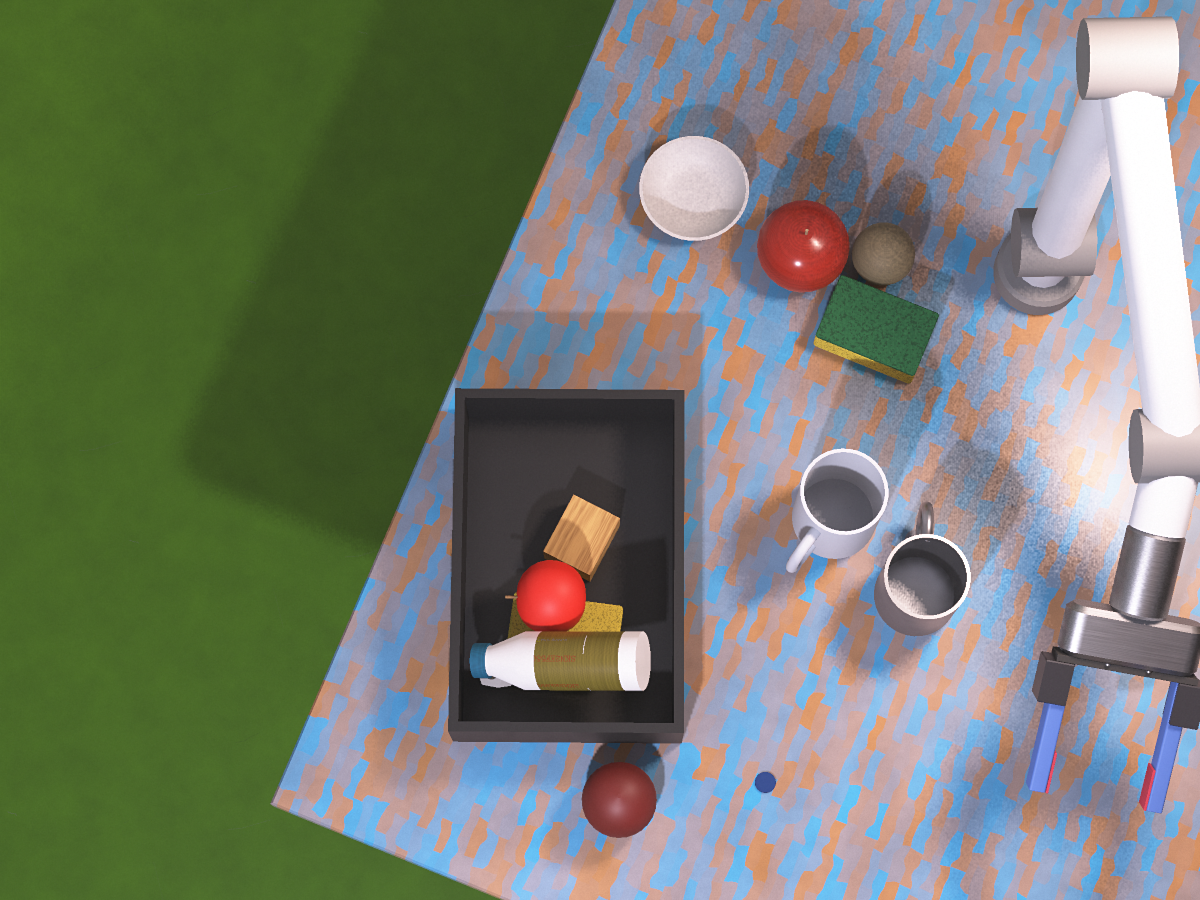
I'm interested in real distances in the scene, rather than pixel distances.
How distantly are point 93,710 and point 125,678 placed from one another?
5.3cm

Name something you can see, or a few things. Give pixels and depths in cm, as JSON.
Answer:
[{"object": "ball", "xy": [619, 799], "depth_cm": 230.0}, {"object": "sponge", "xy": [875, 329], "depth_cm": 242.2}]

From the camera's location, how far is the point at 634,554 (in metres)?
2.410

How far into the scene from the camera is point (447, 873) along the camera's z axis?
235.1cm

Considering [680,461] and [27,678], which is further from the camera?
[27,678]

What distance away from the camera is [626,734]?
231.5cm

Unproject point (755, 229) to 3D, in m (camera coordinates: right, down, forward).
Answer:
(0.142, -0.201, 2.480)

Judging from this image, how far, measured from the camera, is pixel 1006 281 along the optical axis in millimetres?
2432

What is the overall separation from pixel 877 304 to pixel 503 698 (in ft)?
1.586

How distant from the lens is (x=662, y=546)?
2.411 meters

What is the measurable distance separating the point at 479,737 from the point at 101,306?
1216 mm

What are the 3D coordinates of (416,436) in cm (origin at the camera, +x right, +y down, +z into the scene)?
(-22.4, -1.7, 332.3)

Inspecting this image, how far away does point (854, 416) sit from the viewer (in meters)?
2.440

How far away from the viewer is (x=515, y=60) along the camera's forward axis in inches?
135.08

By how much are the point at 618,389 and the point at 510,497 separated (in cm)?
14.5

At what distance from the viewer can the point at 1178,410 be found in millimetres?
2129

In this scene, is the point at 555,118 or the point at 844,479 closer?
the point at 844,479

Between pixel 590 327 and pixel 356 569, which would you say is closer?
pixel 590 327
